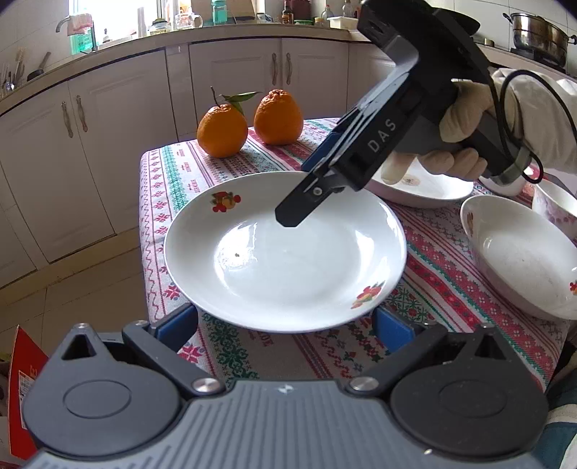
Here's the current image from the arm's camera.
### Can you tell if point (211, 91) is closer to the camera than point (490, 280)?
No

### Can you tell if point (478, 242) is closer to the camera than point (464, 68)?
No

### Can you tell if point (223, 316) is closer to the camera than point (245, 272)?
Yes

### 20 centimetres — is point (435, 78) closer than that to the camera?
Yes

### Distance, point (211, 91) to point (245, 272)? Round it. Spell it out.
Ninety-five centimetres

